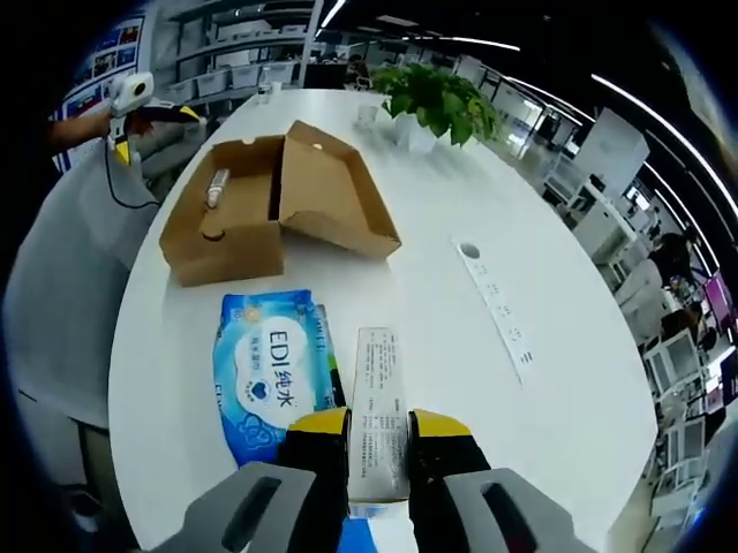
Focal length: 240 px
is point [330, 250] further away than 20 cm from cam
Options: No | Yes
Yes
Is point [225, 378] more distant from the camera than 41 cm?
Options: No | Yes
No
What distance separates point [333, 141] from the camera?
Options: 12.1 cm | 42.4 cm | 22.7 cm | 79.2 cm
42.4 cm
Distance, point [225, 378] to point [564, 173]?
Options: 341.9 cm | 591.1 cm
341.9 cm
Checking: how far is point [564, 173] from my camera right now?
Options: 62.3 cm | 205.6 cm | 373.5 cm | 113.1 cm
205.6 cm
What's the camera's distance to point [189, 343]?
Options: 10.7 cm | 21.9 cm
21.9 cm
